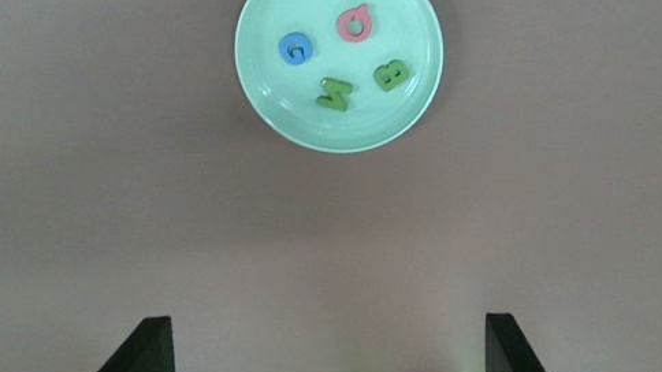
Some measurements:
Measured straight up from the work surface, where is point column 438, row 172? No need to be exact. 0.00 metres
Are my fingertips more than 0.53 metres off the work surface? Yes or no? no
